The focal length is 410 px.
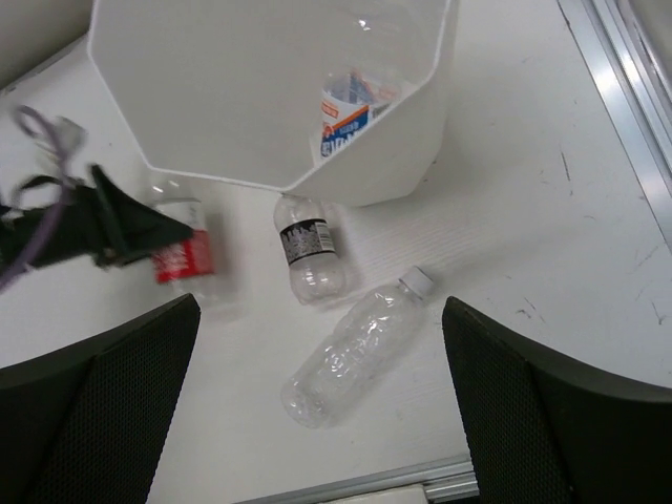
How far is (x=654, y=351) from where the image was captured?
0.396 m

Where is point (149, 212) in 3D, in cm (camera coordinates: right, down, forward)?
(-20.2, -4.9, 44.2)

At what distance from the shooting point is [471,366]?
0.379 ft

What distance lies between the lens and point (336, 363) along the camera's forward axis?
0.492m

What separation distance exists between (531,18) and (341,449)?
0.528m

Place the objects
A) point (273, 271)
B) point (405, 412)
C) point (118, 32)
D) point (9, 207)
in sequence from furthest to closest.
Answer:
point (273, 271)
point (405, 412)
point (9, 207)
point (118, 32)

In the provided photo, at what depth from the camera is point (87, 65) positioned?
0.616m

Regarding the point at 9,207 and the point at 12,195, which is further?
the point at 12,195

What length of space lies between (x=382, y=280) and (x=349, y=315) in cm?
5.8

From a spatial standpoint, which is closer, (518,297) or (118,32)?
(118,32)

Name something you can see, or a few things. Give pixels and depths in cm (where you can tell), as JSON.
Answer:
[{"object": "plain clear bottle", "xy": [358, 352]}, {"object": "white bin", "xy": [378, 158]}, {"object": "black-capped bottle", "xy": [307, 252], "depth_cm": 44.1}, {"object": "short blue-white labelled bottle", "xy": [347, 116], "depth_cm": 38.0}, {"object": "metal rail", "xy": [620, 95], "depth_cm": 40.7}]

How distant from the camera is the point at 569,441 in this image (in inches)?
2.65

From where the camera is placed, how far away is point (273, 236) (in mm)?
519

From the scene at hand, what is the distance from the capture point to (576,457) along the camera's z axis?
0.066 meters

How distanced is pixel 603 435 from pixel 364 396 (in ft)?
1.459

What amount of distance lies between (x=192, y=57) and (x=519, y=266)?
1.188 ft

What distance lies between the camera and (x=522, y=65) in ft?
1.426

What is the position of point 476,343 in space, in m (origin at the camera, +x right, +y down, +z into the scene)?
(0.038, 0.023, 0.112)
